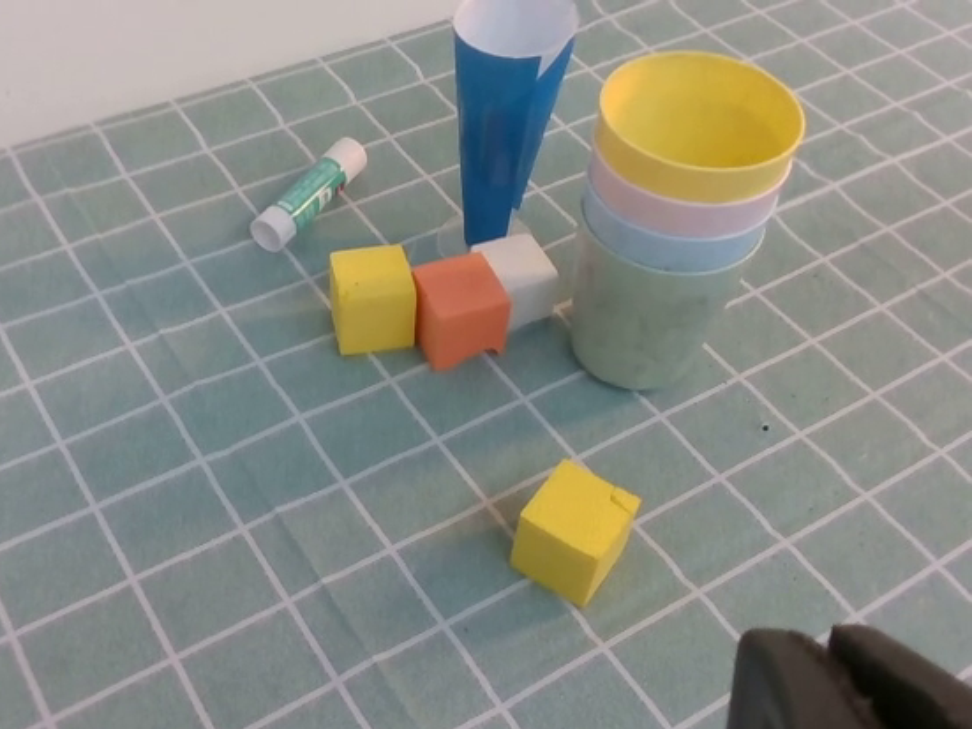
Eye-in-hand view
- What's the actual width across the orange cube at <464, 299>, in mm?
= 41
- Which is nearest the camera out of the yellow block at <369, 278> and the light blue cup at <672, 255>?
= light blue cup
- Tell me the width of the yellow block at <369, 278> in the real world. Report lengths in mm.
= 37
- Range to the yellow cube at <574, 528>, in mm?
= 404
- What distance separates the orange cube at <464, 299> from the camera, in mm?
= 479
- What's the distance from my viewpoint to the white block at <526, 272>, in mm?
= 502
